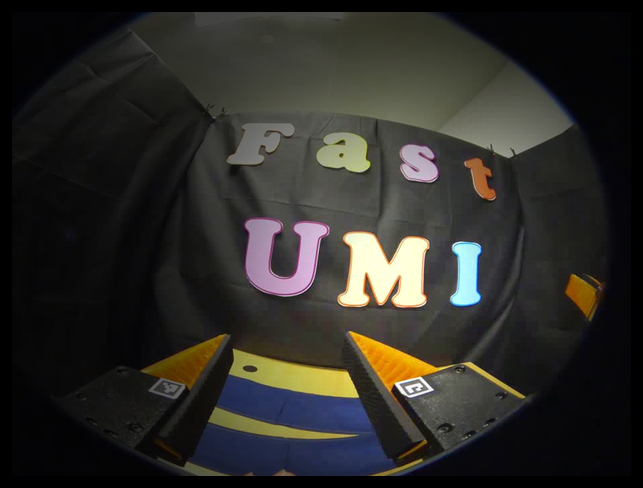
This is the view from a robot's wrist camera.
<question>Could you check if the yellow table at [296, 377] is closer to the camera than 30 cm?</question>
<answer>No</answer>
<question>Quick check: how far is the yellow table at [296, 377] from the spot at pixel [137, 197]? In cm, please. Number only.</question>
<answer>89</answer>
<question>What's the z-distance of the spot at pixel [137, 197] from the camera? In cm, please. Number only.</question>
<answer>51</answer>
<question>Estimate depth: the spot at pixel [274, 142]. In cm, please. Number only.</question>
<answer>79</answer>
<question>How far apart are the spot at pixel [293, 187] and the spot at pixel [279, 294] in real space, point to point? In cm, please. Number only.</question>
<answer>43</answer>
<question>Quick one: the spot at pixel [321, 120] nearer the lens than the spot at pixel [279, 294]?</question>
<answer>No</answer>
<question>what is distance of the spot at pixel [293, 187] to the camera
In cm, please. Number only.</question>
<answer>73</answer>
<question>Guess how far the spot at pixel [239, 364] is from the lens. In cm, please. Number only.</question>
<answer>61</answer>
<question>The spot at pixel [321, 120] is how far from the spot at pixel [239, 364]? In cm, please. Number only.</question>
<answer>118</answer>
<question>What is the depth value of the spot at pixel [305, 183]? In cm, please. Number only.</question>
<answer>74</answer>
